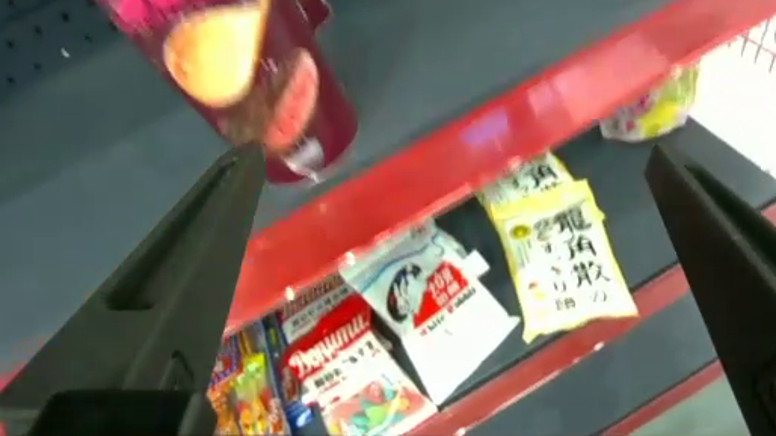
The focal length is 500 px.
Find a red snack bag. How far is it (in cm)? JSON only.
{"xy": [373, 406], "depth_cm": 58.4}
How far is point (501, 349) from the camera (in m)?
0.593
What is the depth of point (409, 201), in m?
0.273
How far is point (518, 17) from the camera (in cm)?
29.5
